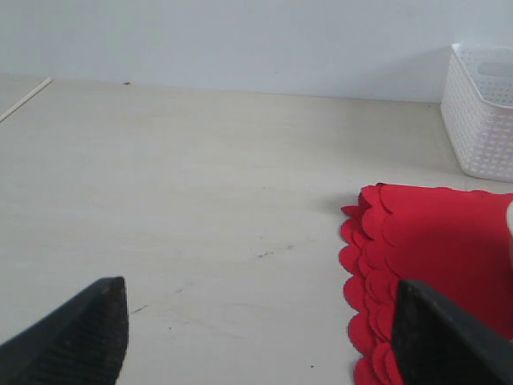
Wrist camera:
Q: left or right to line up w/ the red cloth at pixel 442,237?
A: Should be right.
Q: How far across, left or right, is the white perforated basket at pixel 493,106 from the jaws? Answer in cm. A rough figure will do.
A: 21 cm to the right, approximately.
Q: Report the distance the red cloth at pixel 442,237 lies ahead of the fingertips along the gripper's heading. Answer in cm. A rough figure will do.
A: 21 cm along the approach axis.
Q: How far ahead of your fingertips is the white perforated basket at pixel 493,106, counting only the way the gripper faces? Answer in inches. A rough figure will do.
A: 12 in in the pointing direction.
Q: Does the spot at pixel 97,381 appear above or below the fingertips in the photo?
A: The spot at pixel 97,381 appears below the fingertips in the photo.
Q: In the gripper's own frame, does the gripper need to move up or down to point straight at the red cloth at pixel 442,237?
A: Move down.
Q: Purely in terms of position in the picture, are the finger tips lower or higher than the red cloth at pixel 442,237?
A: The finger tips are lower in the picture.
